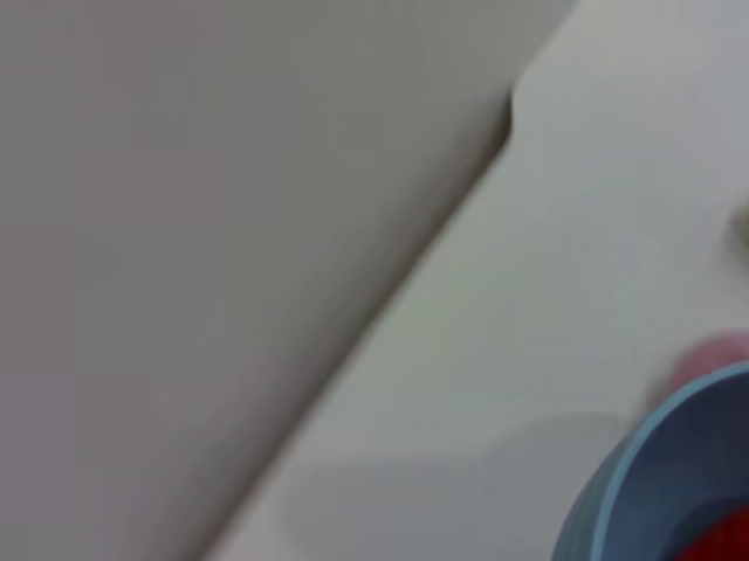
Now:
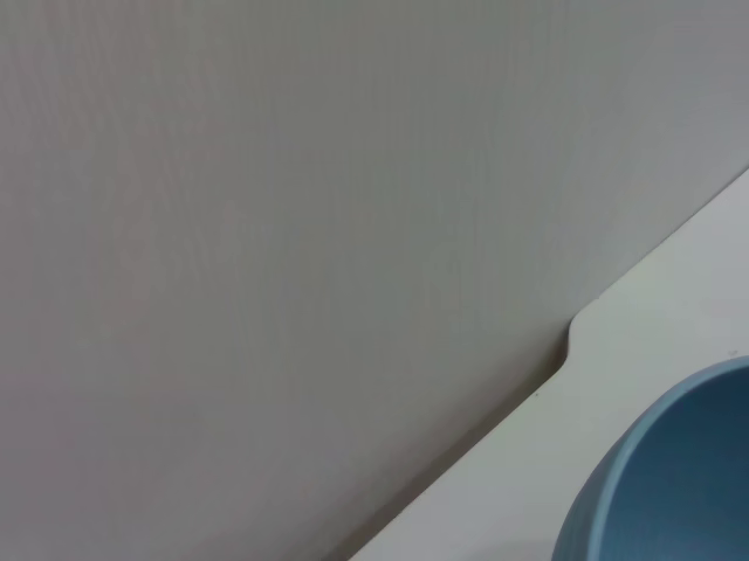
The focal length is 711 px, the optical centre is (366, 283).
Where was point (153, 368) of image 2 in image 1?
[16, 283]
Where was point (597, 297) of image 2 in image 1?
[540, 54]
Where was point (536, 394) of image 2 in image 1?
[484, 183]
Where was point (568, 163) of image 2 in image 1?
out of view
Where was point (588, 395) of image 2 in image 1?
[539, 173]
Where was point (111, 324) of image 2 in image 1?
out of view
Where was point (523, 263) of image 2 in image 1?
[445, 40]
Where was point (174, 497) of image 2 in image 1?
[103, 396]
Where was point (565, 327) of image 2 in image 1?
[507, 98]
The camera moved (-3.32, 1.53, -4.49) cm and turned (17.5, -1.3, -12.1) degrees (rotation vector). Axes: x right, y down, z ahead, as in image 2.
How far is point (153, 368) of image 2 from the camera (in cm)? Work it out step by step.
In image 1: (16, 283)
Lens distortion: small
Without the rotation = (16, 283) rotated by (-17.5, 1.3, 12.1) degrees = (10, 429)
Shift in x = 10 − 153 = -143 px
Pixels from centre = 10 − 366 = -356 px
Depth = (focal length × move right − pixels from centre × move ahead) / shift = (711 × (-3.32) − (-356) × (-4.49)) / (-143) = (-2360.52 − 1598.44) / (-143) = -3958.96 / (-143) = 27.7 cm
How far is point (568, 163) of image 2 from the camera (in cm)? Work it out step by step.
In image 1: out of view, so can't triangulate
Depth by eye ≈ 43.1 cm
